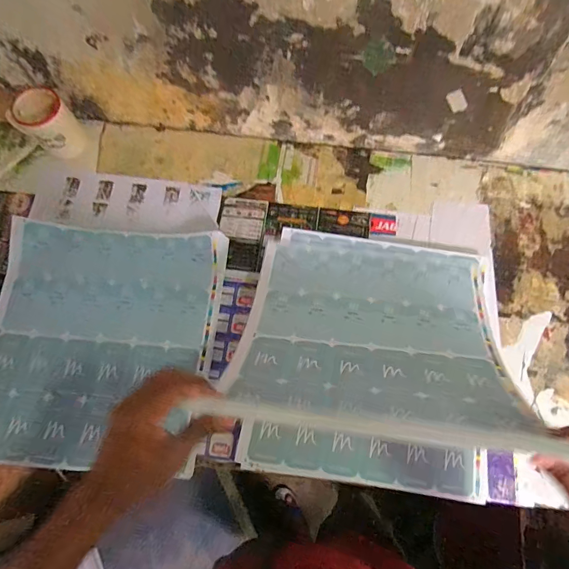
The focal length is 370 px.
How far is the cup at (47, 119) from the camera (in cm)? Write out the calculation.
Endpoints: (15, 96), (87, 146)
Physical size ≈ 15.6 cm
Size in the image = √((87 − 15)² + (146 − 96)²) = 88 px
Distance from the camera = focal length × physical size ÷ size in the image = 370 × 15.6 ÷ 88 = 65.6 cm
